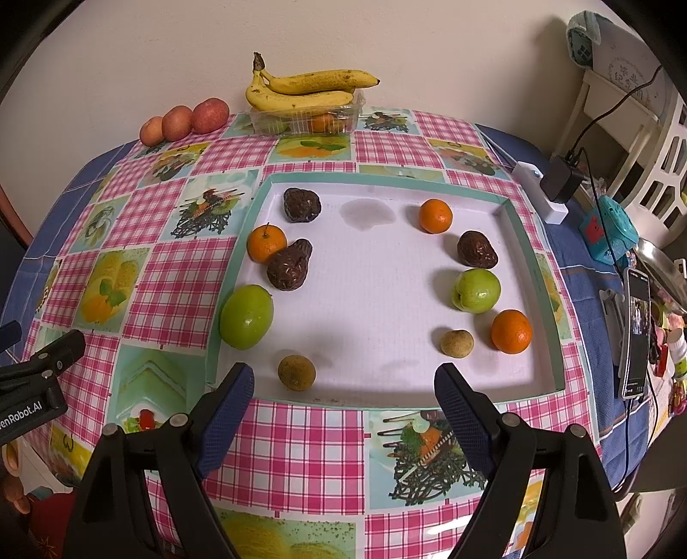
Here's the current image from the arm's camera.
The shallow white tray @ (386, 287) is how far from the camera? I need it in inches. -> 9.0 inches.
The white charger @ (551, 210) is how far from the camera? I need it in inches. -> 10.8 inches.
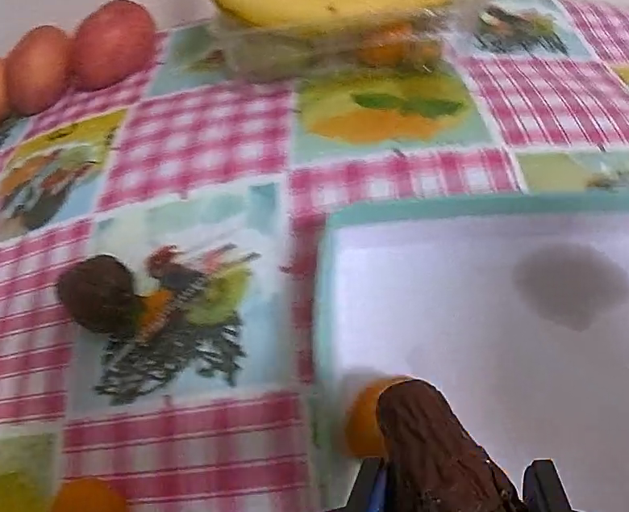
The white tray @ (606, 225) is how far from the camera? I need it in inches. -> 8.6 inches.
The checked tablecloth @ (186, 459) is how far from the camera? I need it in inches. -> 7.6 inches.
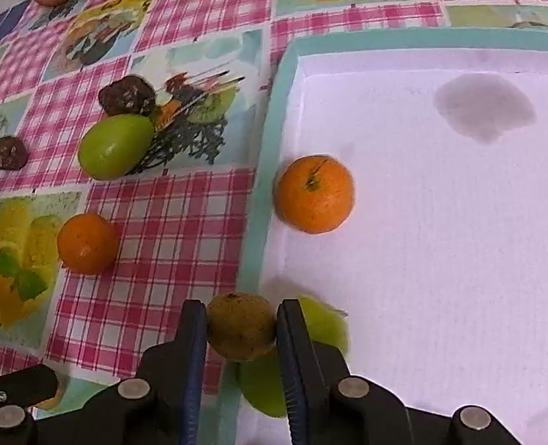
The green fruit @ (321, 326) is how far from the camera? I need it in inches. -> 5.7 inches.
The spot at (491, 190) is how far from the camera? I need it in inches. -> 7.1 inches.
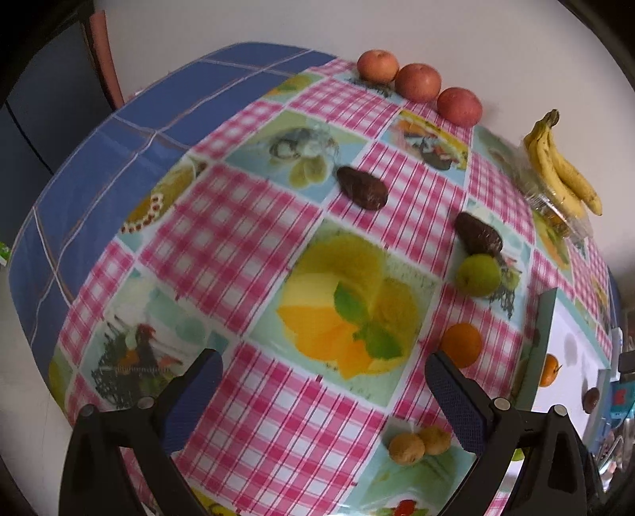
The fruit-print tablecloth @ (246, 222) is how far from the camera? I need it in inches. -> 7.6 inches.
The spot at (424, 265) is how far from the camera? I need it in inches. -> 7.9 inches.
